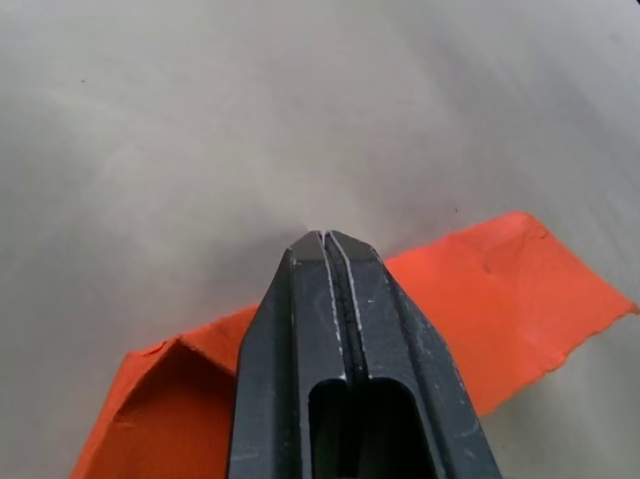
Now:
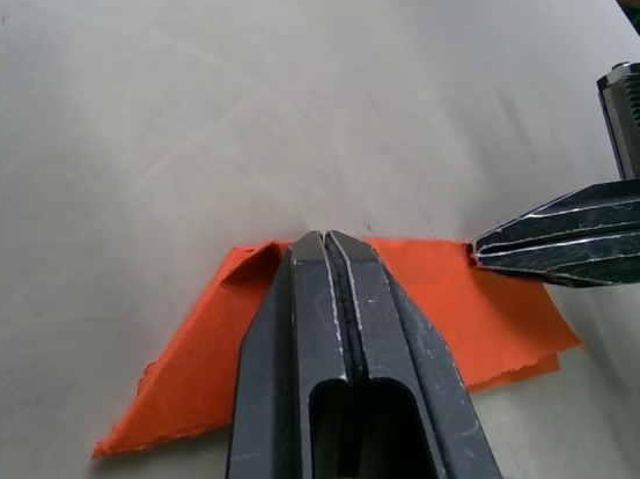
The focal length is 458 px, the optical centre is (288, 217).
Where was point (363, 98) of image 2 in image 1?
[283, 102]
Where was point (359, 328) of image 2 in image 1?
on the gripper
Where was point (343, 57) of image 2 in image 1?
[251, 51]
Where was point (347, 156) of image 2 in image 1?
[267, 189]
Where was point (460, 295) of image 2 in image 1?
hidden
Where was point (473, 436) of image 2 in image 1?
on the gripper
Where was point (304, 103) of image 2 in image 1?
[204, 129]
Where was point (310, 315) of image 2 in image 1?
on the gripper
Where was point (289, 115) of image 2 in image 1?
[184, 151]
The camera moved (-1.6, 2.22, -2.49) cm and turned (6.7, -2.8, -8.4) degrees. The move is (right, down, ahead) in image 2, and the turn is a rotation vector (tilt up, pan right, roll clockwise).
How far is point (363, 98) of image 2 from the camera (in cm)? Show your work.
In image 1: (283, 102)
Lens distortion: small
Corrected for the turn = (283, 102) rotated by (-6.7, 2.8, 8.4) degrees = (318, 159)
Shift in y = 159 - 98 = 61 px
Pixels from centre = 159 - 217 = -58 px
Depth = (focal length * move down - pixels from centre * move ahead) / shift = (458 * 2.22 - (-58) * (-2.49)) / 61 = (1016.76 - 144.42) / 61 = 872.34 / 61 = 14.3 cm
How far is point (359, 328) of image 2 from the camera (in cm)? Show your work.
In image 1: it moves with the camera, so can't triangulate
Depth ≈ 6.6 cm
